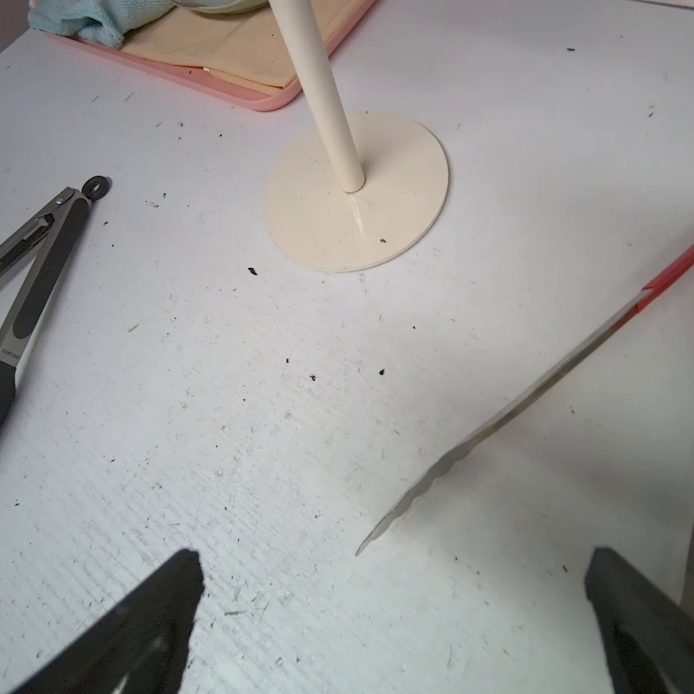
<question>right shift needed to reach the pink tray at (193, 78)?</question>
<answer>No</answer>
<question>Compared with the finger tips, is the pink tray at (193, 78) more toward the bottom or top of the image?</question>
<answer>Top</answer>
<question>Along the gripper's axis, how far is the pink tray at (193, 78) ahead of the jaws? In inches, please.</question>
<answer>14.5 in</answer>
